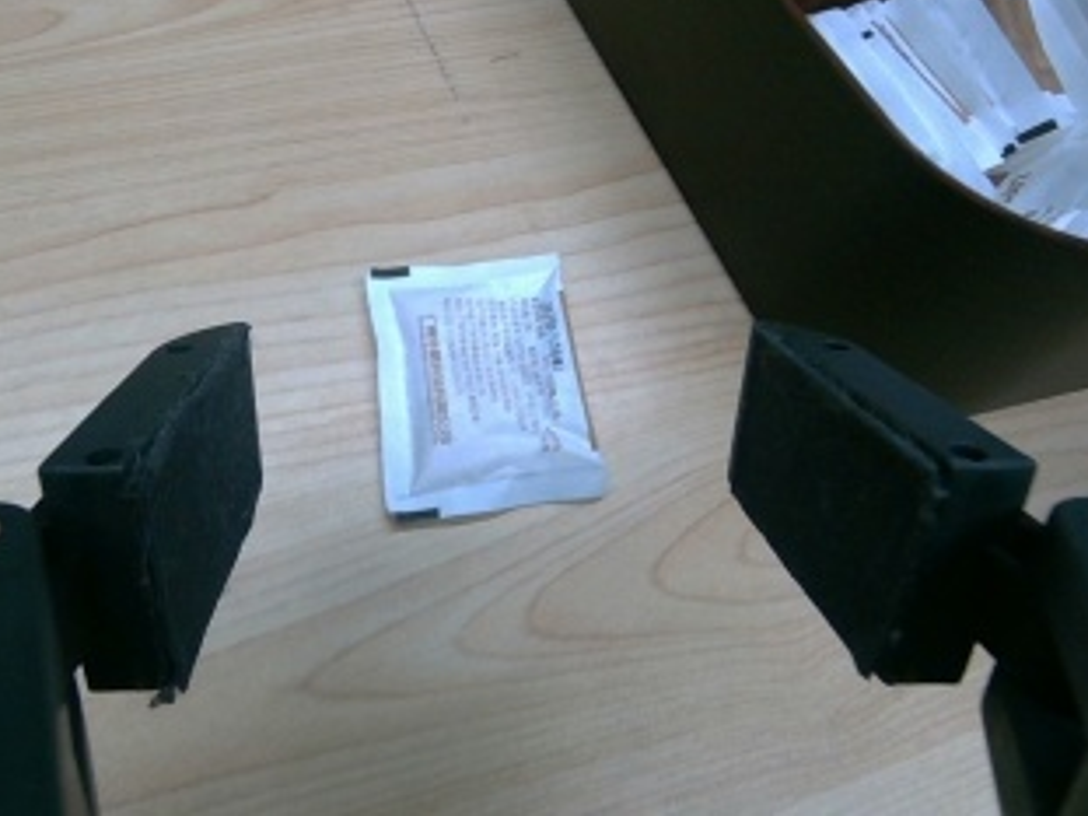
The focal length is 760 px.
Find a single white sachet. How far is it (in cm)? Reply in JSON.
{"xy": [484, 383], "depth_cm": 18.2}
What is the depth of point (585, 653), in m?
0.154
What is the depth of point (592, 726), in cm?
14.7
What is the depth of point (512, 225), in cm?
21.2
